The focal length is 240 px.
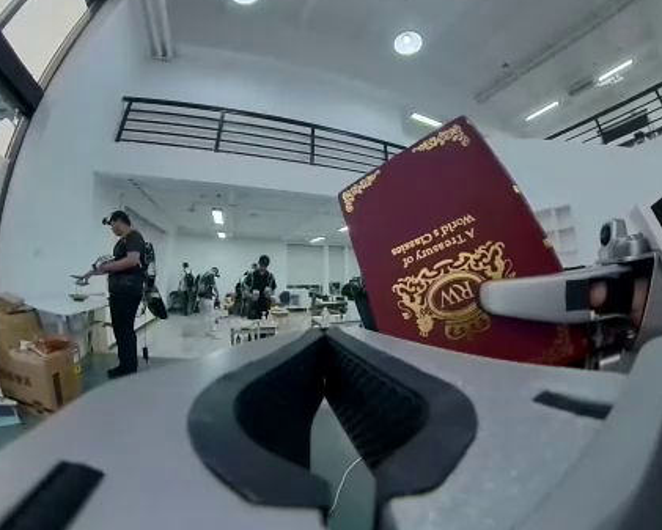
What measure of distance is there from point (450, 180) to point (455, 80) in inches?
293.97

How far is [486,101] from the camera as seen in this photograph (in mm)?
5441

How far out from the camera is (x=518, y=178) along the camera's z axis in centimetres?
336.5

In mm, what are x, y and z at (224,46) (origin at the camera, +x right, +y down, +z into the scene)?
(-1982, -3933, 2925)

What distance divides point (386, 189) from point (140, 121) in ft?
13.950

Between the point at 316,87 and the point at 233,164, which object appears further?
the point at 316,87

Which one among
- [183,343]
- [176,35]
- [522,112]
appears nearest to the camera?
[176,35]

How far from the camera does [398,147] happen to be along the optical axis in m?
4.448

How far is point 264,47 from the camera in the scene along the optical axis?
10.586 ft

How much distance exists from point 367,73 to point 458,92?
324.6 cm

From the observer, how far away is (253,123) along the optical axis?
3.315m

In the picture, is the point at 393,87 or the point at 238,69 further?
the point at 393,87

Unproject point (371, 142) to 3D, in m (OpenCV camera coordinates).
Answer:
(0.841, -2.394, 4.222)

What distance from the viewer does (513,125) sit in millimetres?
6379

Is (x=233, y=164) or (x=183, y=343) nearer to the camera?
(x=233, y=164)

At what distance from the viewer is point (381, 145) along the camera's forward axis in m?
4.322

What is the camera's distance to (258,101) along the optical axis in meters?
3.370

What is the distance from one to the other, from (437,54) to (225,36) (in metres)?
4.864

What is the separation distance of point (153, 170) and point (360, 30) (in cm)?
493.0

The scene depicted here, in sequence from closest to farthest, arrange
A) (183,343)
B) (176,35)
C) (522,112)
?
(176,35) → (183,343) → (522,112)

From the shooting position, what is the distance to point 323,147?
3.758 metres

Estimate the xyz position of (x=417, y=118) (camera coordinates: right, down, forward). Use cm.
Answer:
(278.8, -443.6, 623.8)

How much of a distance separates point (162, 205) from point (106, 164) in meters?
2.769
